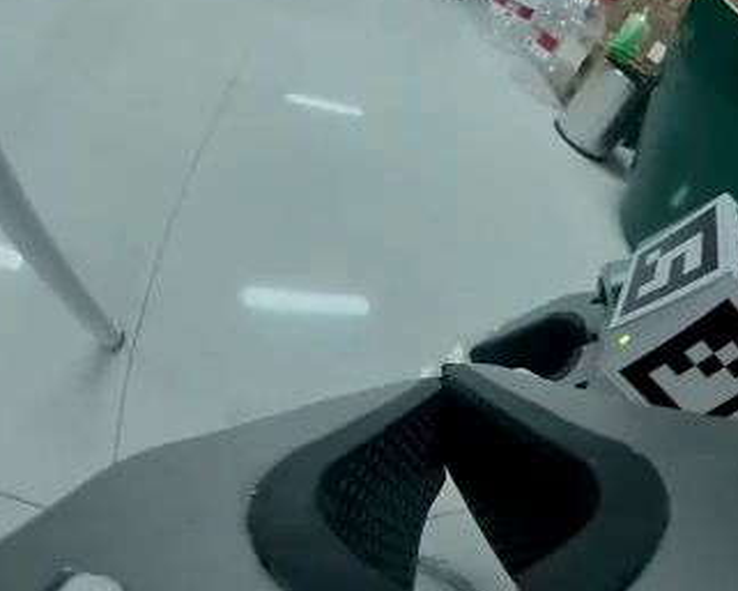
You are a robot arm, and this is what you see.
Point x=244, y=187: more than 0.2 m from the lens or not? Yes.
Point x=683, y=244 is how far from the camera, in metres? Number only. 0.118
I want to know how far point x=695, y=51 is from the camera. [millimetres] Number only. 398
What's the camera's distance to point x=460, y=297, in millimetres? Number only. 564
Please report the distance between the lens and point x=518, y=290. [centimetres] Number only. 60.1
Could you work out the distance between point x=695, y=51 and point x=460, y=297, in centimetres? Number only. 71.6
